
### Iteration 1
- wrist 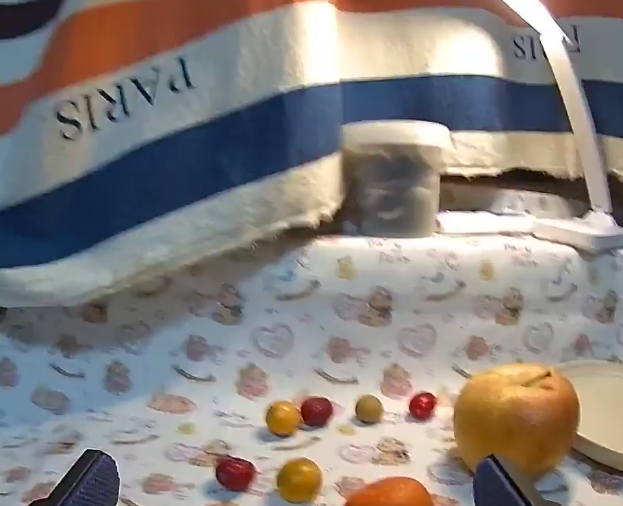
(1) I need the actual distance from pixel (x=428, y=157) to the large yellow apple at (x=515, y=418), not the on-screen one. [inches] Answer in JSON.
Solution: {"answer_in": 9.6}
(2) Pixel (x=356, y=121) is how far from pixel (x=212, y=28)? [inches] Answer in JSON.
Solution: {"answer_in": 6.8}
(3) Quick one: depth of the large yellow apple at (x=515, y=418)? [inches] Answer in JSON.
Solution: {"answer_in": 8.2}
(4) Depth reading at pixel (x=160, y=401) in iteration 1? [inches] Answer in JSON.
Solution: {"answer_in": 13.8}

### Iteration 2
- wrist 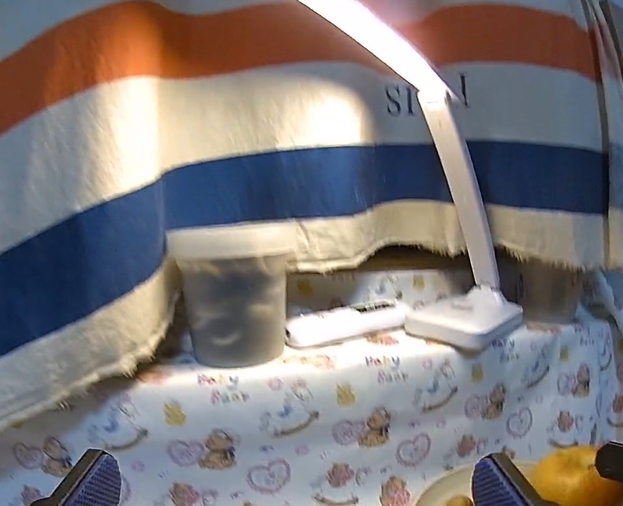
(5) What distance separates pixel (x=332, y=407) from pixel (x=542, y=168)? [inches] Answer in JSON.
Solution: {"answer_in": 11.3}
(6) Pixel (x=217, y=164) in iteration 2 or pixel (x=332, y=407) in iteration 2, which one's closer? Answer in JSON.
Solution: {"answer": "pixel (x=332, y=407) in iteration 2"}
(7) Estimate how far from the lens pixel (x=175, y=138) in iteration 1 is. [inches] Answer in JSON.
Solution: {"answer_in": 12.6}

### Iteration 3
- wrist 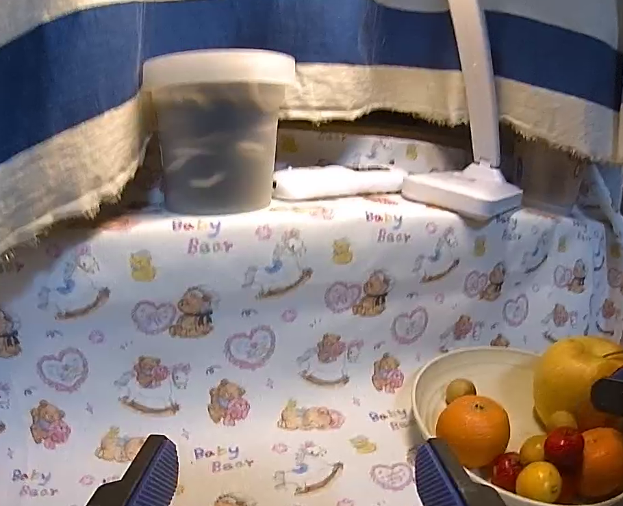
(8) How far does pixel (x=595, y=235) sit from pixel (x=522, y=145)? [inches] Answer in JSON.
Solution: {"answer_in": 5.4}
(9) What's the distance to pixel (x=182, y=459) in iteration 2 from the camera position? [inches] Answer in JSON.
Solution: {"answer_in": 11.0}
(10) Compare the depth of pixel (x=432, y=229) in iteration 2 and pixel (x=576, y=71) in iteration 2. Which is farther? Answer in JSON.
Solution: {"answer": "pixel (x=432, y=229) in iteration 2"}
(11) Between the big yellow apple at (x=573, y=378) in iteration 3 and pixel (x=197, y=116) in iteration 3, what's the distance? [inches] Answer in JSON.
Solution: {"answer_in": 11.8}
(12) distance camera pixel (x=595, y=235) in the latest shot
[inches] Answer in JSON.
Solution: {"answer_in": 16.3}
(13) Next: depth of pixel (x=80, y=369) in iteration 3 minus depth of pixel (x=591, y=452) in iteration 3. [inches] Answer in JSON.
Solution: {"answer_in": 1.6}
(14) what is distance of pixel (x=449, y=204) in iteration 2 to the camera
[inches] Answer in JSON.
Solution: {"answer_in": 16.1}
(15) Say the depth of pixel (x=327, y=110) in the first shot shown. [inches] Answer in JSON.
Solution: {"answer_in": 13.5}
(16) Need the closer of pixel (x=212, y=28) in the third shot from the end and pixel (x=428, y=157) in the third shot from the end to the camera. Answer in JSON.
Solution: {"answer": "pixel (x=212, y=28) in the third shot from the end"}
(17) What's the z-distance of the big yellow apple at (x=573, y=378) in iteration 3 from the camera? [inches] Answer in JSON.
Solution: {"answer_in": 9.4}
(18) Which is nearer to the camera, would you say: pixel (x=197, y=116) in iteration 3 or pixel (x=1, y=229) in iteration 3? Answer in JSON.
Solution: {"answer": "pixel (x=1, y=229) in iteration 3"}
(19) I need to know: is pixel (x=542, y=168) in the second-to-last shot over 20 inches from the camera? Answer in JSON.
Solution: {"answer": false}
